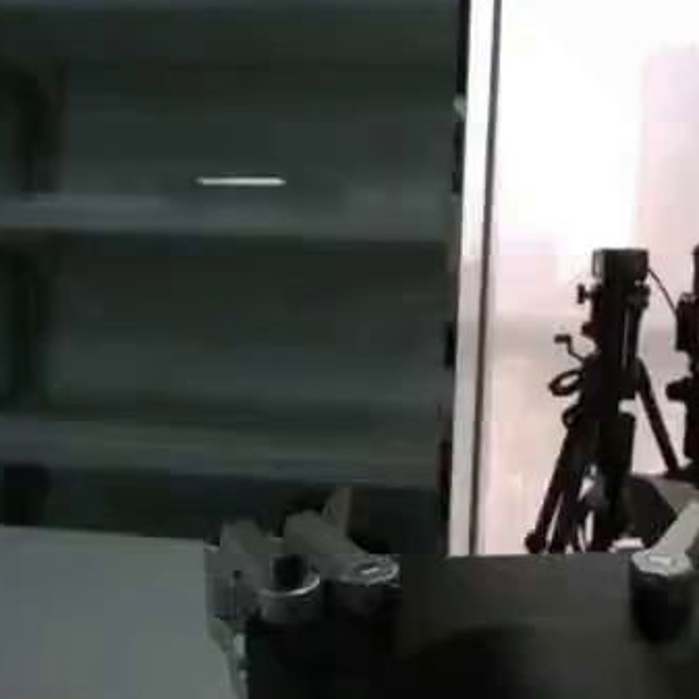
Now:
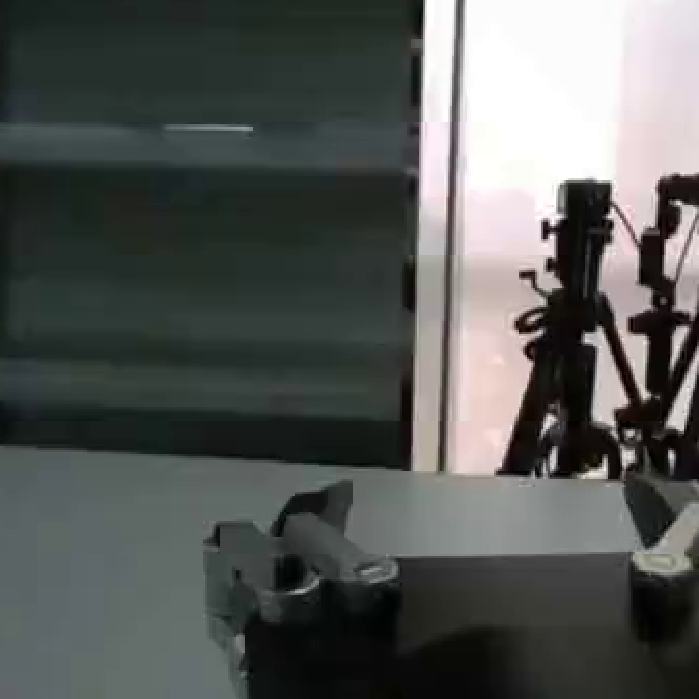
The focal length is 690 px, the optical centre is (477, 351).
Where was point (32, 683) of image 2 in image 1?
out of view
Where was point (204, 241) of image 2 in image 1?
[240, 302]
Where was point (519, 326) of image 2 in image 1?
[553, 388]
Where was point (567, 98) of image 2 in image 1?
[598, 162]
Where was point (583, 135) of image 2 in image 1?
[615, 198]
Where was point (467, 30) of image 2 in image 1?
[501, 97]
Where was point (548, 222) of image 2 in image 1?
[584, 287]
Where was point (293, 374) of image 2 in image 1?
[327, 437]
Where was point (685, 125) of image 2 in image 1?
out of view
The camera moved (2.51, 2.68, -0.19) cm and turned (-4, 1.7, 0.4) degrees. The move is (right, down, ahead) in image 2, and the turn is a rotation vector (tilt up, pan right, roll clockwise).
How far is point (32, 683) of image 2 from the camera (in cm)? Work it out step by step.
Match in image 1: out of view, so can't triangulate
Estimated depth ≈ 27.4 cm
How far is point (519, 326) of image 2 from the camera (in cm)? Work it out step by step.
Match in image 1: (553, 388)
Lens distortion: small
Corrected for the turn = (553, 388) rotated by (4, -1.7, -0.4) degrees = (532, 339)
Parallax in x = 532 − 519 = 13 px
Pixels from centre = 532 − 477 = 55 px
Depth = (focal length × move right − pixels from centre × move ahead) ÷ parallax = (690 × 2.51 − 55 × (-0.19)) ÷ 13 = (1731.9 − (-10.45)) ÷ 13 = 1742.35 ÷ 13 = 134.0 cm
